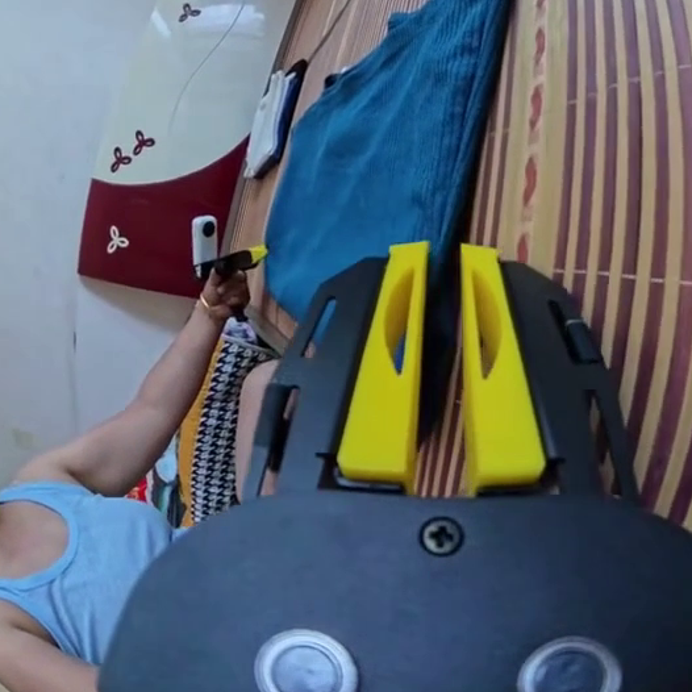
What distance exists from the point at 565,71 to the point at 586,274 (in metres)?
0.128

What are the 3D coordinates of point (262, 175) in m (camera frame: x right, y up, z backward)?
(-0.385, 0.694, -1.468)

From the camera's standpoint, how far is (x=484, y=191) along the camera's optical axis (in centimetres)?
22.9

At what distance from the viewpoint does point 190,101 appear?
1510 mm

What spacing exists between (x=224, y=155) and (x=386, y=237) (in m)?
1.612

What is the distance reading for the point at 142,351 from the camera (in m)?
1.816

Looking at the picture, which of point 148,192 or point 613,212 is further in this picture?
point 148,192

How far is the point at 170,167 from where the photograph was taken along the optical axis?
1.578 m

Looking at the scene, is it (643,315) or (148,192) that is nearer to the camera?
(643,315)

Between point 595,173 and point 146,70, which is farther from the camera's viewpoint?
point 146,70

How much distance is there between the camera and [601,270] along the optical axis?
0.462 ft

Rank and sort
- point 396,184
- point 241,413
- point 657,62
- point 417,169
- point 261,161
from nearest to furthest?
point 657,62
point 417,169
point 396,184
point 241,413
point 261,161

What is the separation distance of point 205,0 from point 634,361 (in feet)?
7.694

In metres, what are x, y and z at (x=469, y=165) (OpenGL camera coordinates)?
(0.085, 0.127, -0.230)

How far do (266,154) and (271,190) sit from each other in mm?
139

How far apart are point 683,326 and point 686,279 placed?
0.019 metres

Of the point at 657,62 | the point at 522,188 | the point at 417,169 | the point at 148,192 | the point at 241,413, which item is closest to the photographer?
the point at 657,62

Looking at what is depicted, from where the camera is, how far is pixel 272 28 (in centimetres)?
145.6

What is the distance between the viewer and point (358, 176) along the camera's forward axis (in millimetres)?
438

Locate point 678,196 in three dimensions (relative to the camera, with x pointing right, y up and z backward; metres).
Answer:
(0.133, 0.054, -0.099)

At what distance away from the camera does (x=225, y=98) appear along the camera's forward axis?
153.0 cm

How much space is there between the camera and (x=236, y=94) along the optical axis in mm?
1532

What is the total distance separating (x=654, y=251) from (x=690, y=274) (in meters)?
0.020
